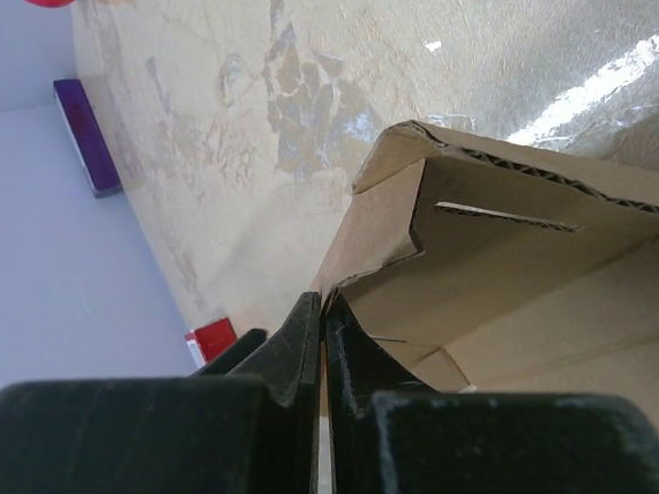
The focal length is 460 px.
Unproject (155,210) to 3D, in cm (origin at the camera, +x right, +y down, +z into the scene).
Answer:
(-23.8, -5.0, 61.9)

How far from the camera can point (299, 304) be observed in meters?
0.132

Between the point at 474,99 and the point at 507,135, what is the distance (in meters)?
0.019

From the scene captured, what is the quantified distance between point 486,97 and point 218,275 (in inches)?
14.87

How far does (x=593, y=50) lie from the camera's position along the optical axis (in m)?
0.132

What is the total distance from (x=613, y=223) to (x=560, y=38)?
6.0 cm

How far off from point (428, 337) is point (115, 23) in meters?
0.477

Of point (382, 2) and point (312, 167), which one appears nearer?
point (382, 2)

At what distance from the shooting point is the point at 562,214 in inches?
4.66

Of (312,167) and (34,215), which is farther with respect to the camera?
(34,215)

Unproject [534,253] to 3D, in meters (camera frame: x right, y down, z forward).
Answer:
(0.062, 0.002, 0.138)

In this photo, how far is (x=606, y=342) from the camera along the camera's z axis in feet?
0.502

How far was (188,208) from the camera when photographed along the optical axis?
1.616 ft

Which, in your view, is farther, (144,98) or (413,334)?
(144,98)

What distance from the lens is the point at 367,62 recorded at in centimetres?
20.7

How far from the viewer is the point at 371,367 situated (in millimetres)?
85

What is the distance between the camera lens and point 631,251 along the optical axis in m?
0.137

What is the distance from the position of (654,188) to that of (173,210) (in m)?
0.505

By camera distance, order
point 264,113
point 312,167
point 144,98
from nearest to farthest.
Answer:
point 312,167 → point 264,113 → point 144,98

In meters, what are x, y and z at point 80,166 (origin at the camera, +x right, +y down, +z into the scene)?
(-0.420, -0.135, 0.760)

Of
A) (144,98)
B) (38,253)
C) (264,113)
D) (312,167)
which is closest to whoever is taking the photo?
(312,167)

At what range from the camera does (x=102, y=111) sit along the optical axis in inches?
26.74

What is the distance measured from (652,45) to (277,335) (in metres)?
0.125
